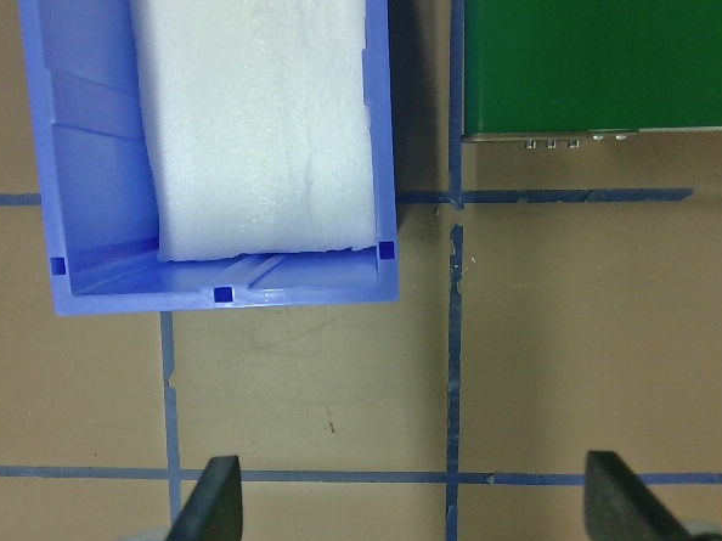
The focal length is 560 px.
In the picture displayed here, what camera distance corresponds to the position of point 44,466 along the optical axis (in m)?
0.493

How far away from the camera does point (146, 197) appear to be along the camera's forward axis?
41.7 cm

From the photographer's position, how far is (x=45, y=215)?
0.318 m

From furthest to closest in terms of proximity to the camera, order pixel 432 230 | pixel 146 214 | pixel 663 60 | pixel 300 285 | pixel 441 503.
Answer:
pixel 441 503
pixel 432 230
pixel 146 214
pixel 663 60
pixel 300 285

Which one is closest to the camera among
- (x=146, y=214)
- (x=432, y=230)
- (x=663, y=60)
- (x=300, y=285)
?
(x=300, y=285)

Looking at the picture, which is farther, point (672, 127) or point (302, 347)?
point (302, 347)

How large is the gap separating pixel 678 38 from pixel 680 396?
281 millimetres

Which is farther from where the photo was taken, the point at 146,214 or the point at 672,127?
the point at 146,214

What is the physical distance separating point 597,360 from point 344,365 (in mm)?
207

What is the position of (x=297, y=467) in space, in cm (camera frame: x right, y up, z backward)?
(-5.4, -16.8, -48.4)

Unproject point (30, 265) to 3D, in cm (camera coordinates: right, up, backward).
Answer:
(-27.2, 0.4, -46.5)

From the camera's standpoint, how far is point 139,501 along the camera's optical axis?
0.494 m

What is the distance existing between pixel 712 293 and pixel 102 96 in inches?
18.71

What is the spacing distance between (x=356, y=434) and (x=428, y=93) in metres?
0.284

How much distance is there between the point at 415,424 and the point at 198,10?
36.1 cm

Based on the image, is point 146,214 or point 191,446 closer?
point 146,214

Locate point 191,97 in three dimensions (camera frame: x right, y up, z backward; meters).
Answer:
(-0.123, 0.125, -0.407)

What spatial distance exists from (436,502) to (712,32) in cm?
40.6

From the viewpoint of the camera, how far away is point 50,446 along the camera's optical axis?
49.0 cm

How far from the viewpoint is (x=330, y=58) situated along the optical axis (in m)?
0.401

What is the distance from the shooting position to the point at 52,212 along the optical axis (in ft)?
1.044

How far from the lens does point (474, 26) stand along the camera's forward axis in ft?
1.186

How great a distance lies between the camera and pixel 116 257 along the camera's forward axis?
14.82 inches
